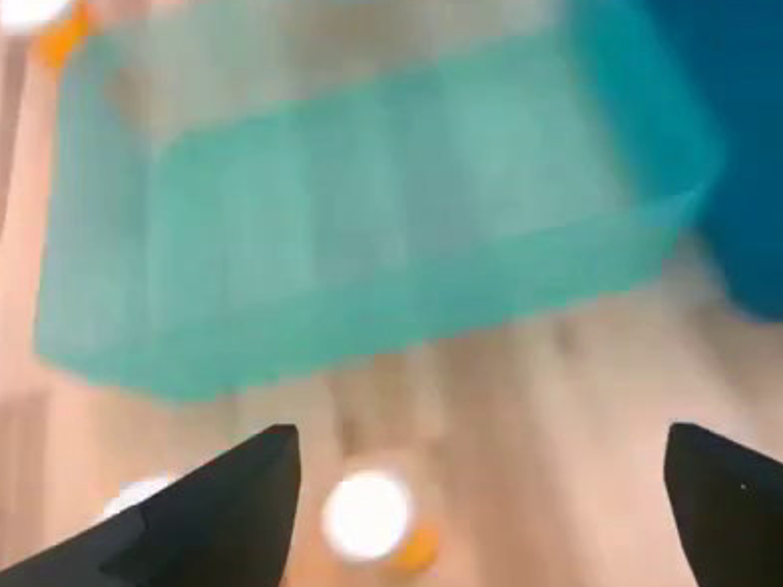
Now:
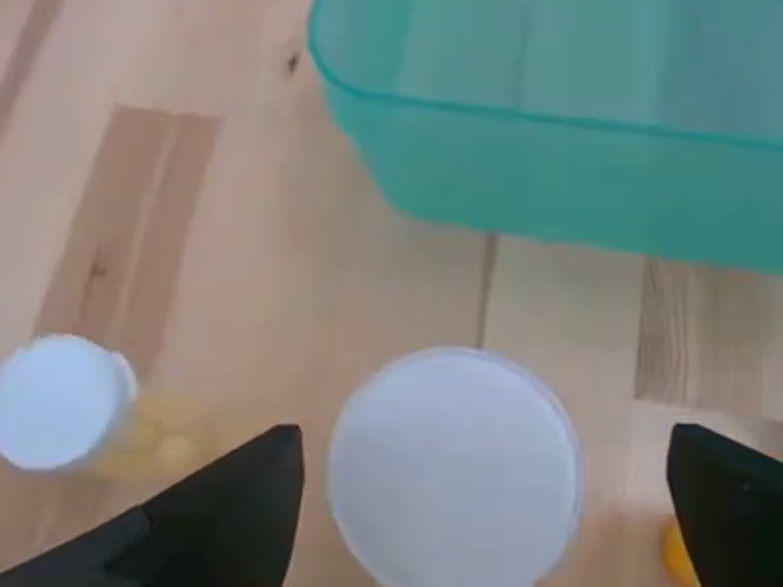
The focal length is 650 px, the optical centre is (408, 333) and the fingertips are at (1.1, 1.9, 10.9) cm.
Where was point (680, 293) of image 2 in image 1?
[357, 381]
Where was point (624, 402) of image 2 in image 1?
[338, 467]
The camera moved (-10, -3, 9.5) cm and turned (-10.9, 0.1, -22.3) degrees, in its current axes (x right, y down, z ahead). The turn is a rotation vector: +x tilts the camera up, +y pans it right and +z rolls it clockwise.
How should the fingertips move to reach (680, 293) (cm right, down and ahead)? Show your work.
In image 1: (357, 381)
Lens distortion: small
With the camera's turn undone = (357, 381) rotated by (10.9, -0.1, 22.3) degrees = (365, 237)
Parallax in x = 365 − 680 = -315 px
Pixels from centre = 365 − 408 = -43 px
Depth = (focal length × move right − pixels from centre × move ahead) ÷ parallax = (650 × (-10) − (-43) × 9.5) ÷ (-315) = (-6500 − (-408.5)) ÷ (-315) = -6091.5 ÷ (-315) = 19.3 cm
Right of the camera = (x − centre x) × depth ÷ focal length = (680 − 408) × 19.3 ÷ 650 = 8.1 cm
Down from the camera = (y − centre y) × depth ÷ focal length = (293 − 333) × 19.3 ÷ 650 = -1.2 cm
Offset = (right, down, depth) − fingertips = (8.1, -1.2, 19.3) − (1.1, 1.9, 10.9) = (7.0, -3.1, 8.4) cm
Between the fingers? no
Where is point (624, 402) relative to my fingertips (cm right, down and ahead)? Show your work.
In image 1: (338, 467)
Lens distortion: small
With the camera's turn undone = (338, 467) rotated by (10.9, -0.1, 22.3) degrees = (317, 309)
Parallax in x = 317 − 624 = -307 px
Pixels from centre = 317 − 408 = -91 px
Depth = (focal length × move right − pixels from centre × move ahead) ÷ parallax = (650 × (-10) − (-91) × 9.5) ÷ (-307) = (-6500 − (-864.5)) ÷ (-307) = -5635.5 ÷ (-307) = 18.4 cm
Right of the camera = (x − centre x) × depth ÷ focal length = (624 − 408) × 18.4 ÷ 650 = 6.1 cm
Down from the camera = (y − centre y) × depth ÷ focal length = (402 − 333) × 18.4 ÷ 650 = 2.0 cm
Offset = (right, down, depth) − fingertips = (6.1, 2.0, 18.4) − (1.1, 1.9, 10.9) = (5.0, 0.1, 7.5) cm
Between the fingers? no
